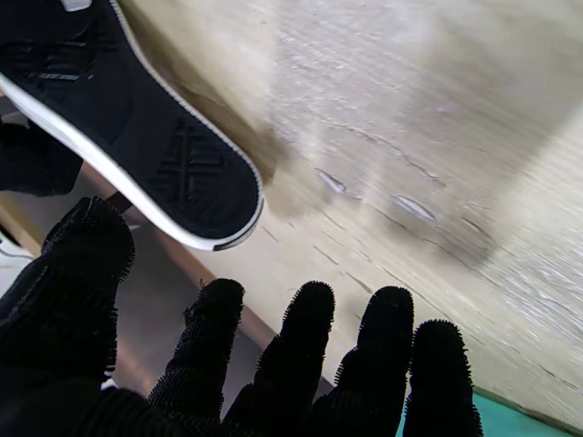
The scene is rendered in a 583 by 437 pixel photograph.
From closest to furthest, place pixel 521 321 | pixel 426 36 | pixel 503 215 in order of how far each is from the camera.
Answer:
pixel 426 36 < pixel 503 215 < pixel 521 321

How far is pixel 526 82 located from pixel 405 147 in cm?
4.3

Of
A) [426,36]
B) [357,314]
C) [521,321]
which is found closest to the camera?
[426,36]

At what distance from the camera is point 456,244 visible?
151mm

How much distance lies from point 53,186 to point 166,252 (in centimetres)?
36.4

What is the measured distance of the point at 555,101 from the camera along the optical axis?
0.318 feet

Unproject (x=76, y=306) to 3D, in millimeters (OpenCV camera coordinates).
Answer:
(-42, 17, 60)

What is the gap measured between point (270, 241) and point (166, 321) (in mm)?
300

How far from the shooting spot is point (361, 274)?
0.22 meters

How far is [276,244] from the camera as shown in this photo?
28.3cm

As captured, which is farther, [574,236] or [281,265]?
[281,265]

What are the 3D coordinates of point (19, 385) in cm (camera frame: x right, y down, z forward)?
(-4.4, 2.7, 4.7)

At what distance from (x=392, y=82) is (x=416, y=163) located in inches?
1.29

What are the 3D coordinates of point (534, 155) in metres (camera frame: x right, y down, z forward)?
(0.071, -0.018, 0.109)

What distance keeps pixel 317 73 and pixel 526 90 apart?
0.07 metres

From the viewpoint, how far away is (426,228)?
0.514ft

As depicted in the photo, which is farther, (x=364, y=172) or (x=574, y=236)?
(x=364, y=172)

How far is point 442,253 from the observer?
160 millimetres

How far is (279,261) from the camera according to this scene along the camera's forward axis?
298mm

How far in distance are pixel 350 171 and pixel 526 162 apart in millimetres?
69

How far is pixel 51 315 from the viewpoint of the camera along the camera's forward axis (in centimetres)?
5.6

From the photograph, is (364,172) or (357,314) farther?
(357,314)

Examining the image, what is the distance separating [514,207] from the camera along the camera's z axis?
12.3cm
